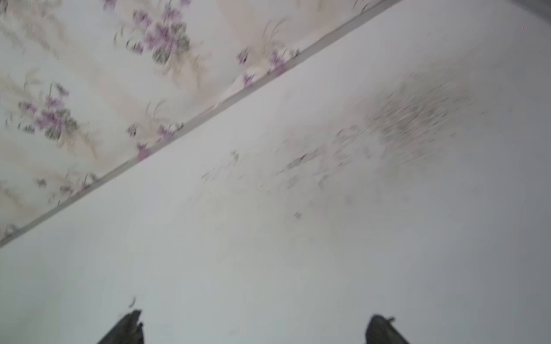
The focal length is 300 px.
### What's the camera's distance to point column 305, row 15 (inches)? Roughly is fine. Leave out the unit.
17

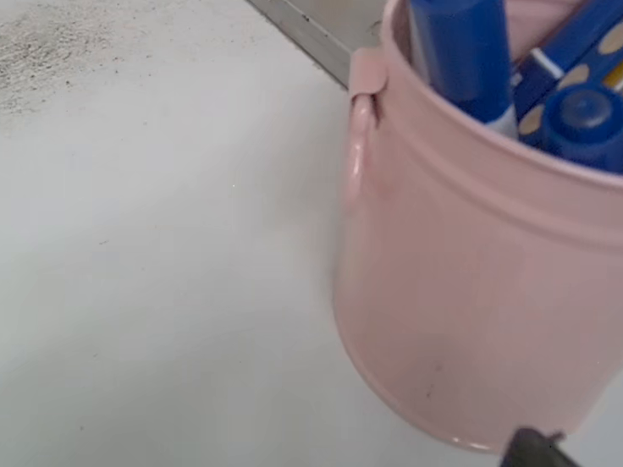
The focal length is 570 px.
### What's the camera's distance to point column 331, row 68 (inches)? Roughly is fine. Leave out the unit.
13

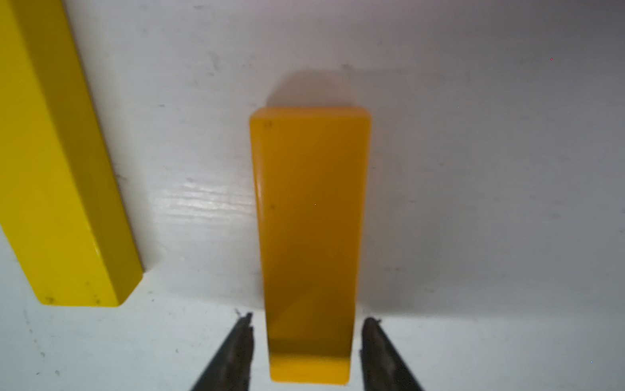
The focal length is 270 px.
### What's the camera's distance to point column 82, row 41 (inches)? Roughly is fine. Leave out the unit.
3

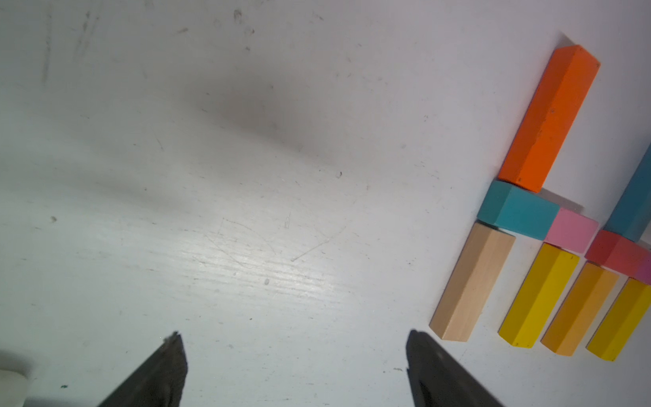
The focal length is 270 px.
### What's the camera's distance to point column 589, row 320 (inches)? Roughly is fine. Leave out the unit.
11

